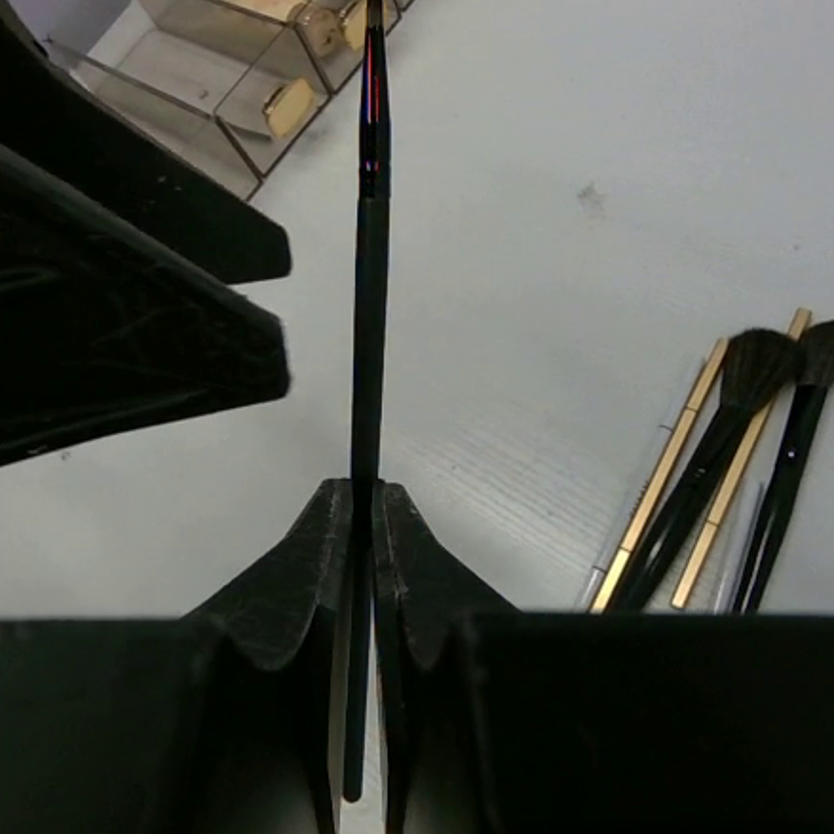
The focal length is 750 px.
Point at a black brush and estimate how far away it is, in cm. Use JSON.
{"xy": [762, 358], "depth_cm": 33.0}
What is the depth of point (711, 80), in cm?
41.5
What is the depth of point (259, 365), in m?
0.11
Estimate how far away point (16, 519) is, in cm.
46.9
